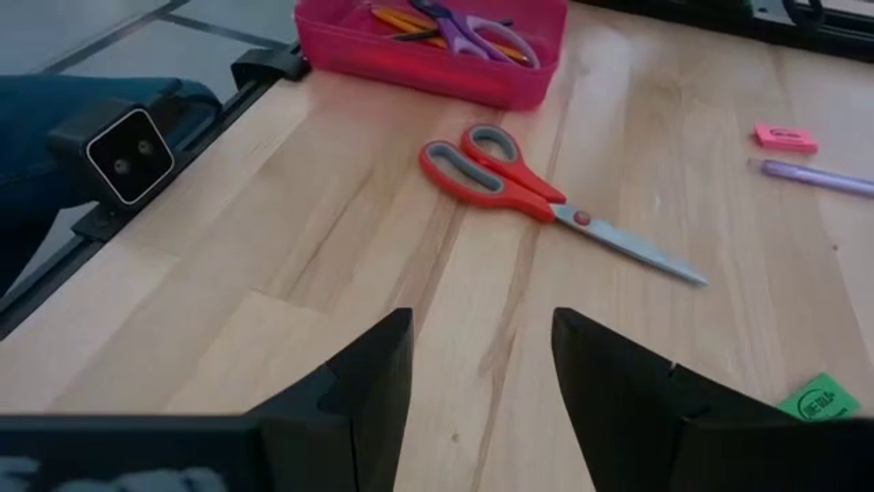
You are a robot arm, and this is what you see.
Prompt: To avoid crossing, the arm entering from the image's right edge should take which object, the small green eraser at pixel (x=821, y=402) or the scissors at pixel (x=511, y=189)?
Response: the small green eraser

Prompt: Which side of the image, right or left, is nearer to the small green eraser at pixel (x=821, y=402)?
Response: right

Prompt: After mirroring the image left-to-right, which would appear higher, the scissors at pixel (x=511, y=189) or the small green eraser at pixel (x=821, y=402)?
Response: the scissors

